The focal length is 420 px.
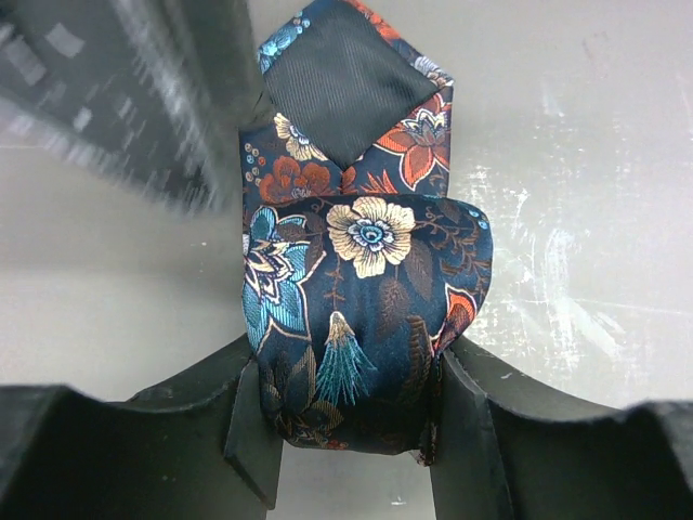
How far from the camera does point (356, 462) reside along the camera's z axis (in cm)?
15.4

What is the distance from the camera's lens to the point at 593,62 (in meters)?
0.154

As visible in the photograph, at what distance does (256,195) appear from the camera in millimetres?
149

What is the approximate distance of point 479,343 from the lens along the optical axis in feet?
0.501

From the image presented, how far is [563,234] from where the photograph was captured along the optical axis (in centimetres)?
15.3

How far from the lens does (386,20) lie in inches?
6.26

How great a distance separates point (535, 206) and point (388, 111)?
0.208 feet

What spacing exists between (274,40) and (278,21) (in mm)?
18

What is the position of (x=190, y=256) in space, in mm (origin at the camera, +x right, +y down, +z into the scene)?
(-61, -2, 160)

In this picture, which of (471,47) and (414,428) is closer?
(414,428)

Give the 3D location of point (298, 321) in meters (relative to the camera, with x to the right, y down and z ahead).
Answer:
(-0.012, 0.014, 0.098)

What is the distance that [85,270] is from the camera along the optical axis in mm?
162

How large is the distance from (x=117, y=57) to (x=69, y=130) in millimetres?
16

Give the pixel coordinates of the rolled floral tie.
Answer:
[368, 272]

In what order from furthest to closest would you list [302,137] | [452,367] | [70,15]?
[302,137], [452,367], [70,15]

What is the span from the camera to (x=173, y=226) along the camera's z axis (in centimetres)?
16.0

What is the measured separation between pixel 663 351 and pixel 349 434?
0.121m
